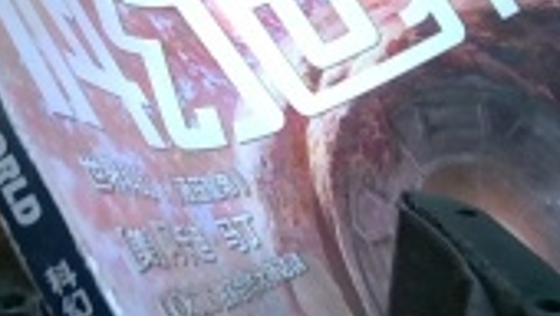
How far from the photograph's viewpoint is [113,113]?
111 mm

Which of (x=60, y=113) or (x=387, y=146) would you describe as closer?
(x=60, y=113)

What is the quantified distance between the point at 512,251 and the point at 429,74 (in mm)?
95

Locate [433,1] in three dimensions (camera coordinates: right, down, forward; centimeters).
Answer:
(3.6, -3.8, 18.5)

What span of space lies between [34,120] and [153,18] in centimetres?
6.4

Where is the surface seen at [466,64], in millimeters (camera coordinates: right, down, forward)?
(44, -22, 183)

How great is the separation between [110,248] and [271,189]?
0.069m

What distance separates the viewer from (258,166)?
5.50 inches

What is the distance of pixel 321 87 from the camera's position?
0.164 metres

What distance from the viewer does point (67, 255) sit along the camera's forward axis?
0.066 m

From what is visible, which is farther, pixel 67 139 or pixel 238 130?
pixel 238 130

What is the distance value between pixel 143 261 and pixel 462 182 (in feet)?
0.320

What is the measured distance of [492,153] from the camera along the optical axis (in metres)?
0.176

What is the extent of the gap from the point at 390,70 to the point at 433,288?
0.089m

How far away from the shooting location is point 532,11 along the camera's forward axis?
19.4cm

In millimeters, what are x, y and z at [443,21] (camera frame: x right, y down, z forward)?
(39, -33, 185)

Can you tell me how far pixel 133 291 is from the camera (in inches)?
2.77

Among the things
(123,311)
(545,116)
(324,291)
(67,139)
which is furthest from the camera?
(545,116)

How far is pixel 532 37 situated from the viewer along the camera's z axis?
7.56 inches

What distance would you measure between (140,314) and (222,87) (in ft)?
0.272

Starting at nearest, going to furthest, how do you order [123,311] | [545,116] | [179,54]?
[123,311]
[179,54]
[545,116]

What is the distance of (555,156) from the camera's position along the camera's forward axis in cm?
18.3

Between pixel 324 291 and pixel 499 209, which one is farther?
pixel 499 209
